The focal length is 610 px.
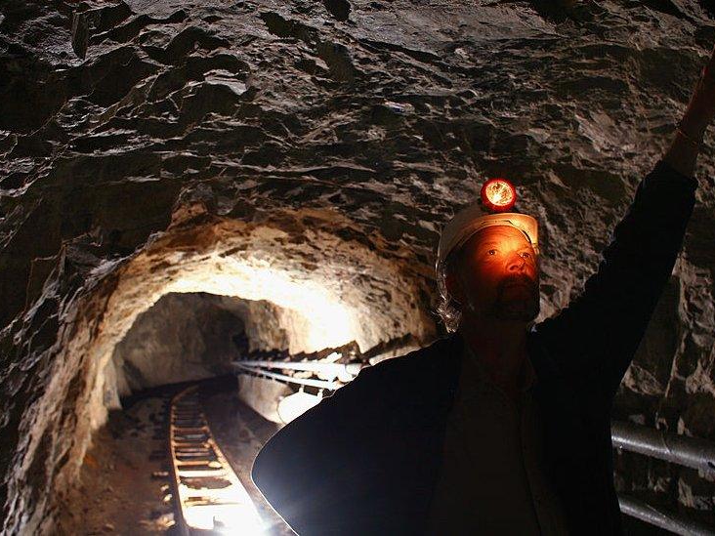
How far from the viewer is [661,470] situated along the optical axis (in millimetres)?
2988

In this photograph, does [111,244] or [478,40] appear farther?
[111,244]

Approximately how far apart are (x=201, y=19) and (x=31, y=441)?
386 cm

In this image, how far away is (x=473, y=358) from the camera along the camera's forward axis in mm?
1759

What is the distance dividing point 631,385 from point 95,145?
311cm

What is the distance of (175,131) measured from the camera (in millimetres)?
3417

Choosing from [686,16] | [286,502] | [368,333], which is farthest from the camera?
[368,333]

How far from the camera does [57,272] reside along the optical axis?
4003mm

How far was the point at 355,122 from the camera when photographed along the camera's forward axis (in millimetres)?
3494

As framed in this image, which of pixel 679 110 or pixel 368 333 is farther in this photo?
pixel 368 333

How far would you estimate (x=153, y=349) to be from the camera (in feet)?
57.6

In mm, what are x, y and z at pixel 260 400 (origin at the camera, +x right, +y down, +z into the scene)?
(-1916, 2620, 12052)

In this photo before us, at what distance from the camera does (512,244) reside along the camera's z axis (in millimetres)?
1763

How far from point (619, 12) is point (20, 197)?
114 inches

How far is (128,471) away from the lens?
8.75 m

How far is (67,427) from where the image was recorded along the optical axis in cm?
654

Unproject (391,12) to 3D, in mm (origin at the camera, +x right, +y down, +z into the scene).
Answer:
(138, -1044, 2489)

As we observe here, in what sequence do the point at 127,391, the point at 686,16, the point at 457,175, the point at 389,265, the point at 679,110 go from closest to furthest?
the point at 686,16 < the point at 679,110 < the point at 457,175 < the point at 389,265 < the point at 127,391

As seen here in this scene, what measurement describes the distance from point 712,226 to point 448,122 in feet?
4.62

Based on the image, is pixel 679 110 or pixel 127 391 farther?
pixel 127 391

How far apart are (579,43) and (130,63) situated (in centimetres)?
195

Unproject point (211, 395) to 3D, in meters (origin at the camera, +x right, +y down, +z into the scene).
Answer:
(-3.78, 3.31, 15.81)

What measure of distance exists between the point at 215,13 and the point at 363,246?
3072mm
